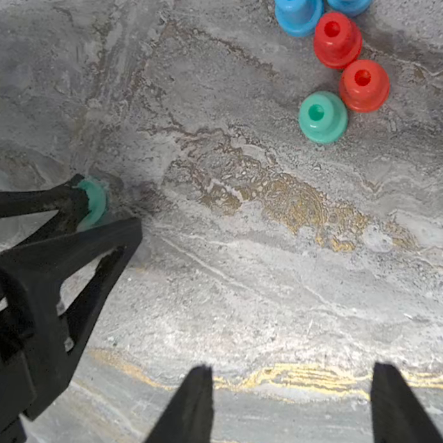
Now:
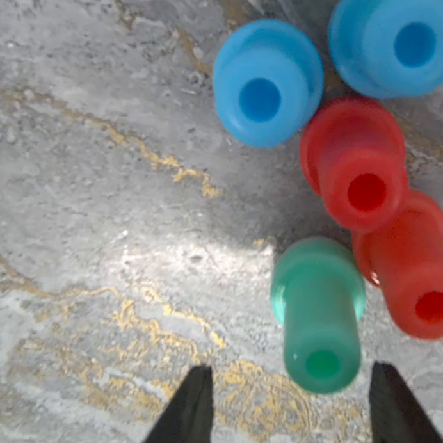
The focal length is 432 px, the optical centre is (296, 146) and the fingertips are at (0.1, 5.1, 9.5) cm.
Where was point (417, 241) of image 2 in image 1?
[370, 85]
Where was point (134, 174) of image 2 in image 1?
[237, 67]
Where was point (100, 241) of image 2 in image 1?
[217, 103]
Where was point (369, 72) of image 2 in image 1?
out of view
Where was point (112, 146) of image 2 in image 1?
[228, 53]
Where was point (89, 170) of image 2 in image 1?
[217, 66]
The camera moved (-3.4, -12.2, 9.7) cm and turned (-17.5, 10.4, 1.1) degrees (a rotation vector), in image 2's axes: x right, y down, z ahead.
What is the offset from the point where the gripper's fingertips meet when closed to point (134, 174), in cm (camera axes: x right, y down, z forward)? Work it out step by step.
Same point in image 1: (237, 67)
Lens distortion: small
Corrected for the turn = (237, 67) rotated by (17.5, -10.4, -1.1) degrees = (138, -88)
Shift in y = -88 - 174 = -262 px
Pixels from centre = -88 - 146 = -234 px
Depth = (focal length × move down - pixels from centre × move ahead) / shift = (432 × (-12.2) - (-234) × 9.7) / (-262) = (-5270.4 - (-2269.8)) / (-262) = -3000.6 / (-262) = 11.5 cm
Right of the camera = (x - centre x) × depth / focal length = (134 - 296) × 11.5 / 432 = -4.3 cm
Down from the camera = (y - centre y) × depth / focal length = (174 - 146) × 11.5 / 432 = 0.7 cm
Offset = (right, down, depth) - fingertips = (-4.3, 0.7, 11.5) - (0.1, 5.1, 9.5) = (-4.4, -4.4, 2.0) cm
Between the fingers? no
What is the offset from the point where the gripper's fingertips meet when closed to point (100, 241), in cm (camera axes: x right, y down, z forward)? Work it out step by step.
Same point in image 1: (217, 103)
Lens distortion: small
Corrected for the turn = (217, 103) rotated by (17.5, -10.4, -1.1) degrees = (119, -43)
Shift in y = -43 - 241 = -284 px
Pixels from centre = -43 - 146 = -189 px
Depth = (focal length × move down - pixels from centre × move ahead) / shift = (432 × (-12.2) - (-189) × 9.7) / (-284) = (-5270.4 - (-1833.3)) / (-284) = -3437.1 / (-284) = 12.1 cm
Right of the camera ≈ -5.5 cm
Down from the camera ≈ 2.5 cm
Offset = (right, down, depth) - fingertips = (-5.5, 2.5, 12.1) - (0.1, 5.1, 9.5) = (-5.6, -2.6, 2.6) cm
Between the fingers? no
